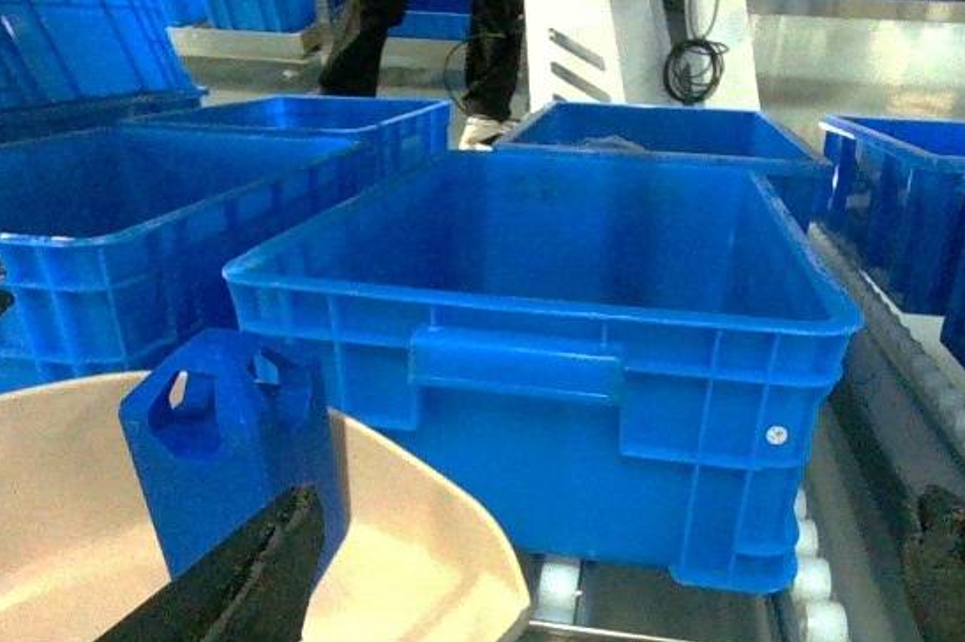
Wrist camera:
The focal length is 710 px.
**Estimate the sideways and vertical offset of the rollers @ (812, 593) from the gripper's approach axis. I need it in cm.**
14.5 cm right, 25.2 cm down

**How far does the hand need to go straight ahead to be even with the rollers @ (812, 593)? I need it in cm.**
approx. 20.7 cm

